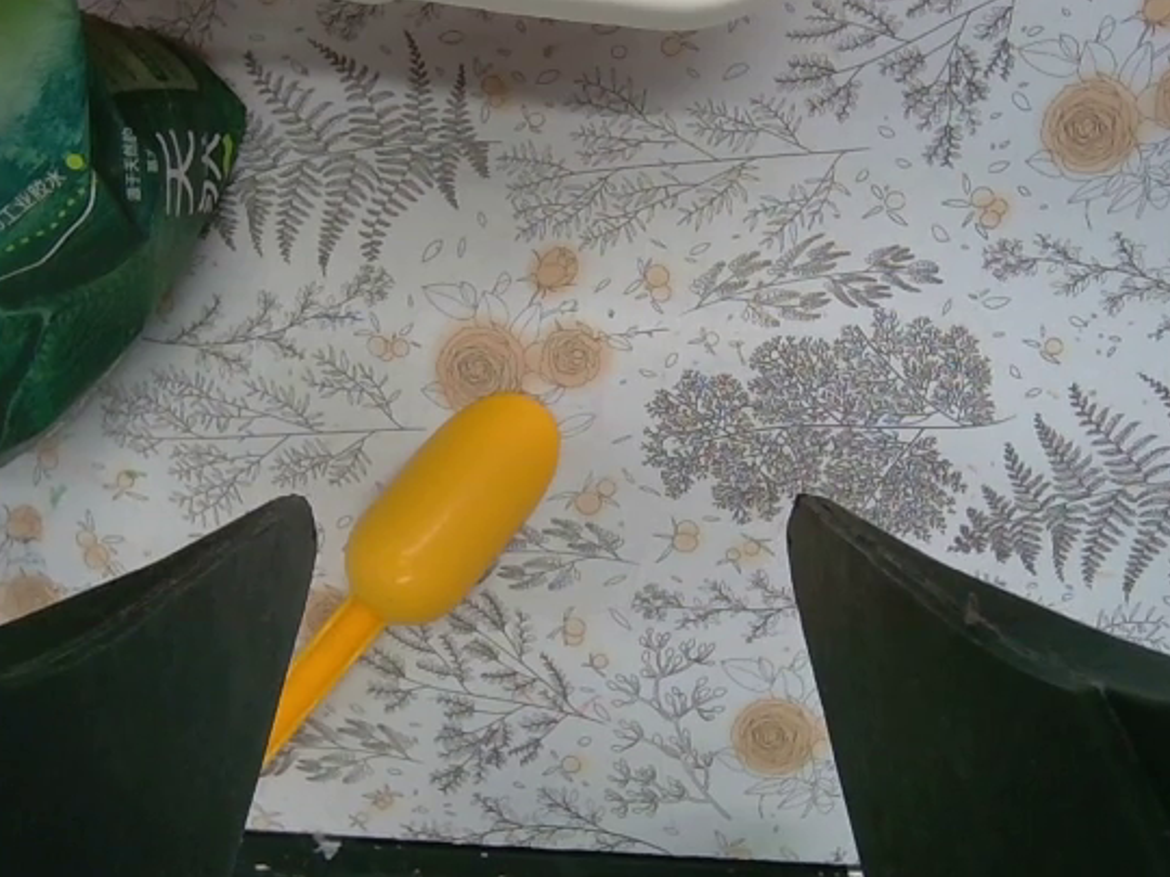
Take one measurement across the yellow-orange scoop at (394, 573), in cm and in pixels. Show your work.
Real span ≈ 5.2 cm
Endpoints: (352, 538), (443, 615)
Span in the image = √((443 − 352)² + (615 − 538)²) = 119 px
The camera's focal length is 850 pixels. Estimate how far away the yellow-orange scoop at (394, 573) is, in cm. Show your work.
Depth = focal length × real span ÷ span in the image = 850 × 5.2 ÷ 119 = 37.1 cm
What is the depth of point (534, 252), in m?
0.377
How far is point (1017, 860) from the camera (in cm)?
7.6
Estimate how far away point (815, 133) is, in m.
0.362
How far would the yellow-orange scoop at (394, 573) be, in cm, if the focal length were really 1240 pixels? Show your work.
Depth = focal length × real span ÷ span in the image = 1240 × 5.2 ÷ 119 = 54.2 cm
